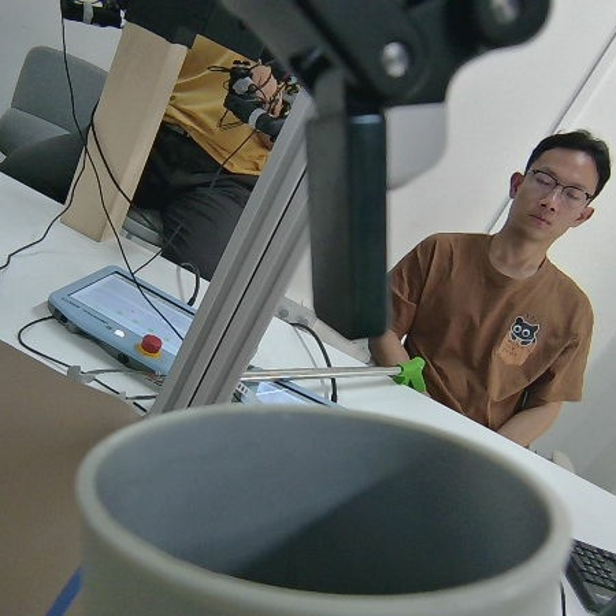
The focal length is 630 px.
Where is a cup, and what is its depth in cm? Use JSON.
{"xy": [294, 530], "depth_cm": 15.2}
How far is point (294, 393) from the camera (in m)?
0.991
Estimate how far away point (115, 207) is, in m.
1.241
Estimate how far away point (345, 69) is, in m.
0.104
